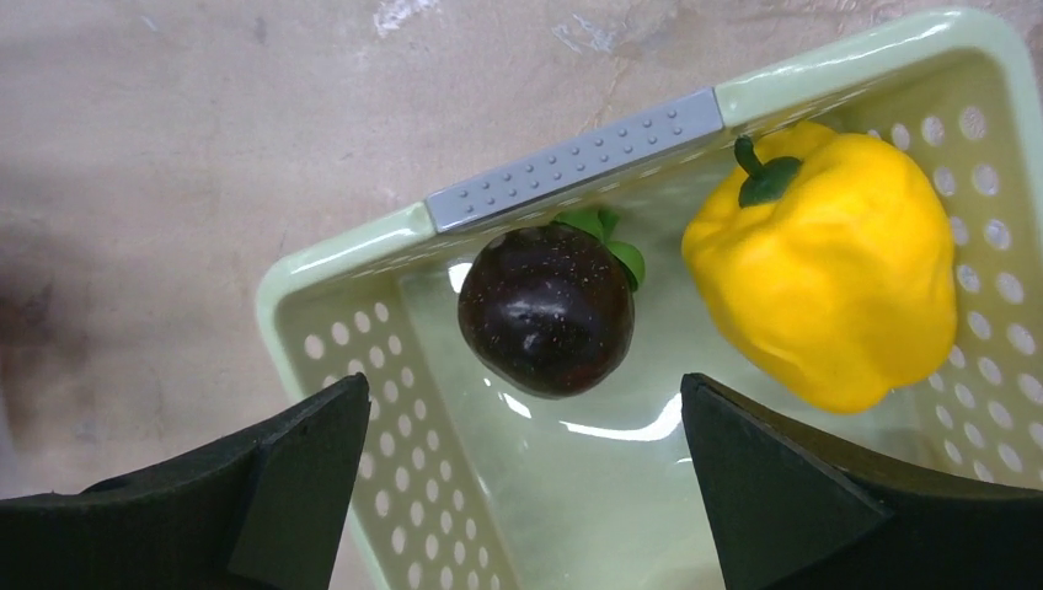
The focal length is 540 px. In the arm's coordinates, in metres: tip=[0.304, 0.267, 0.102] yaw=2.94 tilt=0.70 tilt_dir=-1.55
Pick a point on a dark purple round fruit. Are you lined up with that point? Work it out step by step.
Dark purple round fruit: at (545, 307)
Going straight down, the gripper lands at: (541, 370)
Offset right in the picture ≈ 0.002 m
Offset up in the picture ≈ 0.021 m
Picture right, in the arm's axes = (cos(yaw), sin(yaw)) = (cos(2.94), sin(2.94)) = (-0.980, 0.200)
Picture up, in the arm's axes = (-sin(yaw), cos(yaw)) = (-0.200, -0.980)
Move = offset right × picture right + offset up × picture up = 0.002 × (-0.980, 0.200) + 0.021 × (-0.200, -0.980) = (-0.006, -0.020) m
New position = tip + move = (0.304, 0.267) + (-0.006, -0.020) = (0.298, 0.247) m
Length of the move = √((-0.006)² + (-0.020)²) = 0.021 m
Lined up (within 0.02 m)? 0.021 ≥ 0.02, so no
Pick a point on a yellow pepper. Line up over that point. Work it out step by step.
Yellow pepper: at (816, 245)
Going straight down, the gripper lands at: (541, 370)
Offset right in the picture ≈ 0.077 m
Offset up in the picture ≈ 0.041 m
Picture right, in the arm's axes = (cos(yaw), sin(yaw)) = (cos(2.94), sin(2.94)) = (-0.980, 0.200)
Picture up, in the arm's axes = (-sin(yaw), cos(yaw)) = (-0.200, -0.980)
Move = offset right × picture right + offset up × picture up = 0.077 × (-0.980, 0.200) + 0.041 × (-0.200, -0.980) = (-0.084, -0.025) m
New position = tip + move = (0.304, 0.267) + (-0.084, -0.025) = (0.220, 0.242) m
Length of the move = √((-0.084)² + (-0.025)²) = 0.088 m
Lined up before the move (within 0.02 m)? 0.088 ≥ 0.02, so no
